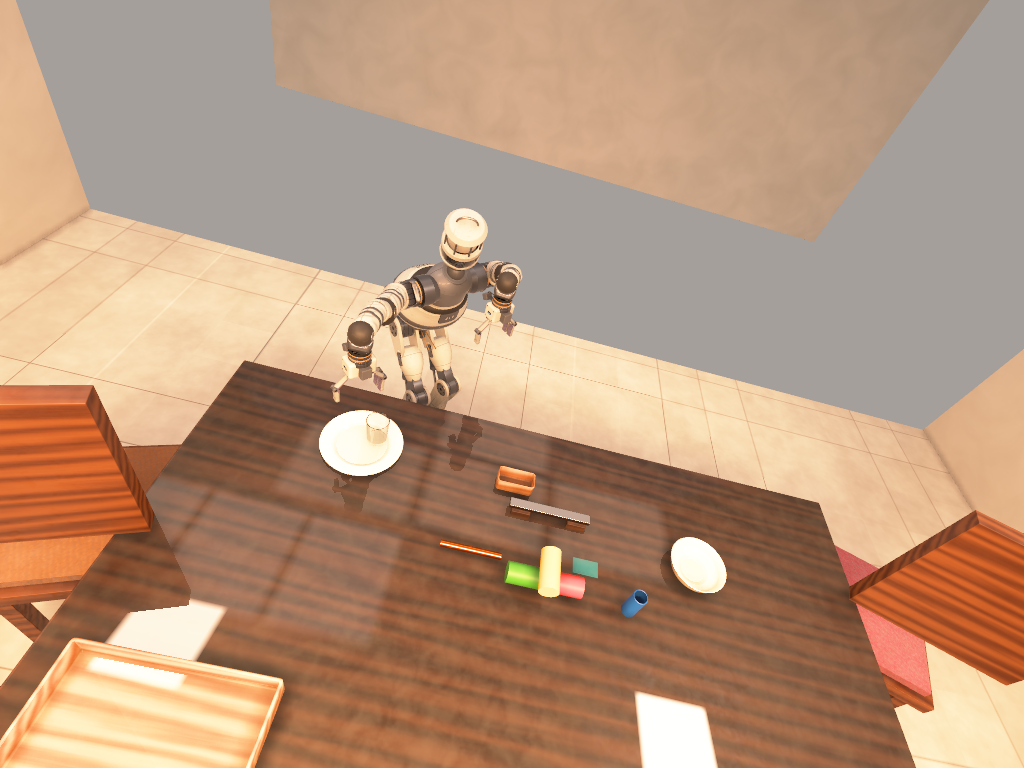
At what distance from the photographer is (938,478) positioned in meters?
3.491

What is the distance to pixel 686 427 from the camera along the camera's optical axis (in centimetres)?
325.3

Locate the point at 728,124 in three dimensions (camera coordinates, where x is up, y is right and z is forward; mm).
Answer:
(2612, 2179, 5207)

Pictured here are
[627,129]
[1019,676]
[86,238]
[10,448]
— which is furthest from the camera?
[627,129]

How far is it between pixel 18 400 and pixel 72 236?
116.26 inches

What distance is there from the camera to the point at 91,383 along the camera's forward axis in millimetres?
2478

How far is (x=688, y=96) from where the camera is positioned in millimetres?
5078

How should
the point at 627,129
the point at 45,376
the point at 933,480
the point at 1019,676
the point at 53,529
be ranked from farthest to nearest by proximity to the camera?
the point at 627,129 → the point at 933,480 → the point at 45,376 → the point at 1019,676 → the point at 53,529

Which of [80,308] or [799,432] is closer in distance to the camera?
[80,308]

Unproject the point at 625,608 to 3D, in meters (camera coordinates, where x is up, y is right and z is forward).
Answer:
(-0.636, 0.322, 1.466)

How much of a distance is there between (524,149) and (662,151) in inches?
57.55

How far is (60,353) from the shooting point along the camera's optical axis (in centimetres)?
255.3

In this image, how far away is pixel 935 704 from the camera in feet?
7.725

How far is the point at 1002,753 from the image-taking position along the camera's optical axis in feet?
7.444

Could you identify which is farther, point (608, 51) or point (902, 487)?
point (608, 51)

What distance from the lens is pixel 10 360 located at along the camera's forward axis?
246.1 centimetres

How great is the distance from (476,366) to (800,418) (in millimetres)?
2285

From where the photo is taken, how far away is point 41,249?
3010mm

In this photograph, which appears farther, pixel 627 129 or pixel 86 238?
pixel 627 129

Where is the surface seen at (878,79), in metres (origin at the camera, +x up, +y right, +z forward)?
(2.829, 3.405, 4.805)

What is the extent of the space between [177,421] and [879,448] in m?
4.274

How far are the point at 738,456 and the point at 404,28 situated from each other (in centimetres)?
488.9

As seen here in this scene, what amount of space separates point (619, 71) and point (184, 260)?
420.8cm
